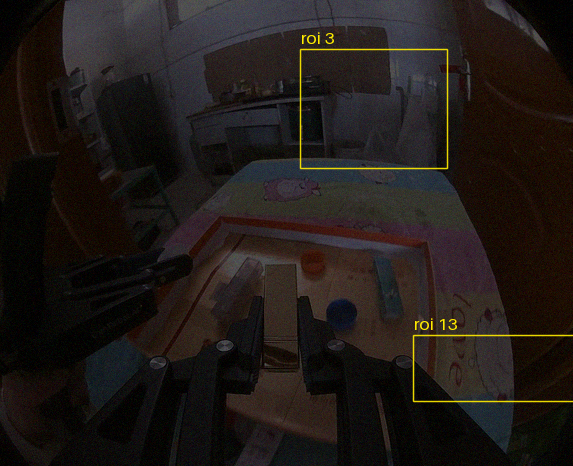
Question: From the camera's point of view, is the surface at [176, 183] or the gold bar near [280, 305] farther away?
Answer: the surface at [176, 183]

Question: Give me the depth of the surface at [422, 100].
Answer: around 849 mm

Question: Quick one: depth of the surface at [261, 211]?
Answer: around 387 mm

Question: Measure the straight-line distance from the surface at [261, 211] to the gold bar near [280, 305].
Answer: around 292 mm

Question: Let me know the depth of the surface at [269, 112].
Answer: around 1394 mm

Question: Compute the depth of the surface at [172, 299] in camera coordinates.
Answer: around 251 mm

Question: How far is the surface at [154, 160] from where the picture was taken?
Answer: around 2176 mm

